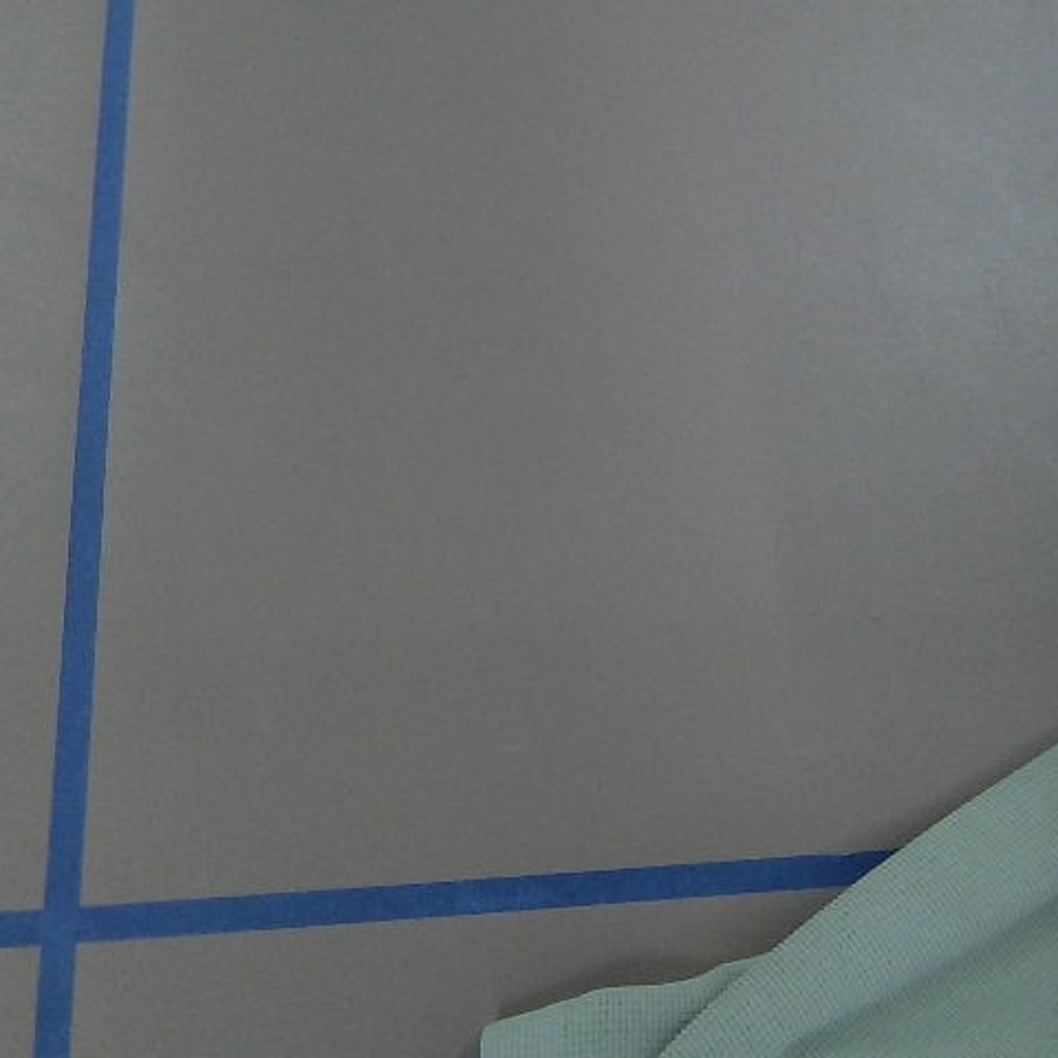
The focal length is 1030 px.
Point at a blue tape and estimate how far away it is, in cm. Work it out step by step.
Pixel: (796, 871)
Opposite edges: (79, 925), (871, 869)
Apparent span = √((871 − 79)² + (925 − 869)²) = 794 px
True span ≈ 23.7 cm
Distance from the camera = focal length × true span ÷ apparent span = 1030 × 23.7 ÷ 794 = 30.7 cm
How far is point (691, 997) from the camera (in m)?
0.295
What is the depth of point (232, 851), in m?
0.306
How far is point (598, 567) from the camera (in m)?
0.341
